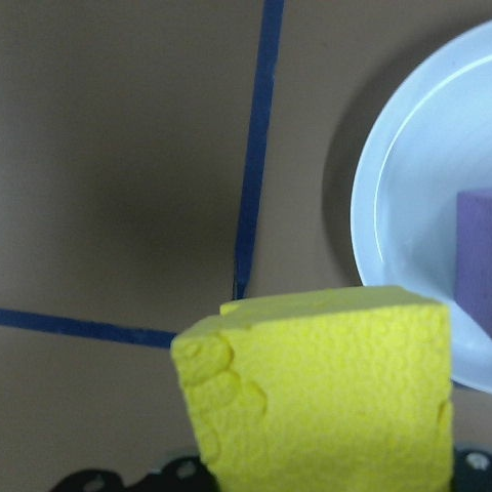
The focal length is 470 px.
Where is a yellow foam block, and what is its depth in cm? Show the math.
Location: (318, 392)
Edge pixels: (182, 389), (450, 389)
Apparent span = 450 − 182 = 268 px
Real span ≈ 6.1 cm
Distance from the camera = focal length × real span ÷ apparent span = 470 × 6.1 ÷ 268 = 10.7 cm
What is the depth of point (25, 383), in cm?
27.5
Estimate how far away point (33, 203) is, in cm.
25.8
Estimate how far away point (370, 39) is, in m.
0.238
